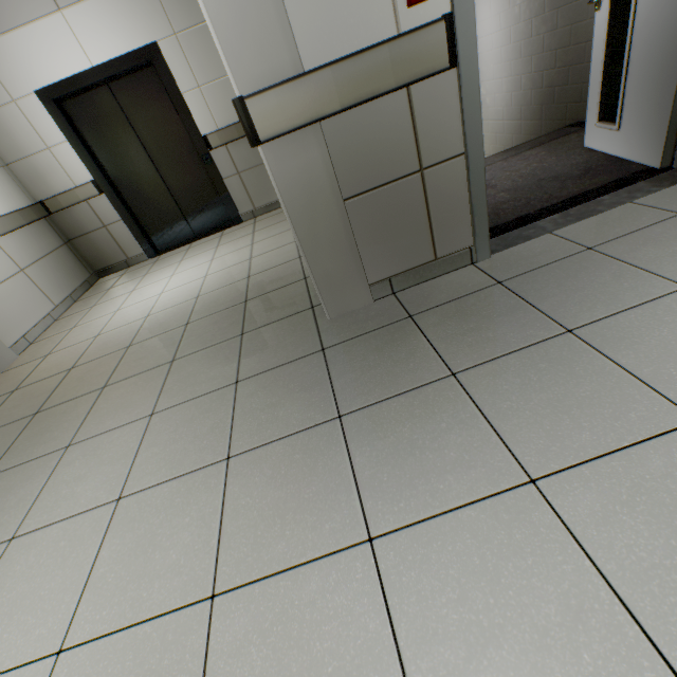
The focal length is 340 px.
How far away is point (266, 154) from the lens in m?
1.53

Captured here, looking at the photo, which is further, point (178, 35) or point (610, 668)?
point (178, 35)

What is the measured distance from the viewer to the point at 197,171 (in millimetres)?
4648

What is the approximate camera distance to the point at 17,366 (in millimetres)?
3154

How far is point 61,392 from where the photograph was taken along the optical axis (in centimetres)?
242

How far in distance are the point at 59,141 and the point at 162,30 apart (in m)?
1.80

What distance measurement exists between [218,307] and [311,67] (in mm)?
1815

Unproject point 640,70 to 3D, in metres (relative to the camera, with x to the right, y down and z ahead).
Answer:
(1.94, -1.73, 2.18)

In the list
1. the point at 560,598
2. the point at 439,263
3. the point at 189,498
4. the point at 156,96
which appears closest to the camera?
the point at 560,598

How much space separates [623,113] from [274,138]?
8.50 feet

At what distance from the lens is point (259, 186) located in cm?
478

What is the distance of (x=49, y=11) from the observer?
11.6 feet

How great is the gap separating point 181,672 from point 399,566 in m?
0.63

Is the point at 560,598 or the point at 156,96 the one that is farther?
the point at 156,96

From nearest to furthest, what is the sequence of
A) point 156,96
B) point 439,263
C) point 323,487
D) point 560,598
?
point 560,598 → point 323,487 → point 439,263 → point 156,96

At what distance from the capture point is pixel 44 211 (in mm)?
4410

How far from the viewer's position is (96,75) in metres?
3.85

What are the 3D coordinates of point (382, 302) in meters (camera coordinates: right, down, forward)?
(0.26, -0.22, 2.02)

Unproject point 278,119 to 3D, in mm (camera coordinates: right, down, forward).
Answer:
(-256, -939, 1448)

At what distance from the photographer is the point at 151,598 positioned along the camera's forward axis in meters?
1.06

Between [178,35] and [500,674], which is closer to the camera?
[500,674]

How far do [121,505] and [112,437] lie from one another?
52 cm

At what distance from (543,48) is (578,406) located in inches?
180
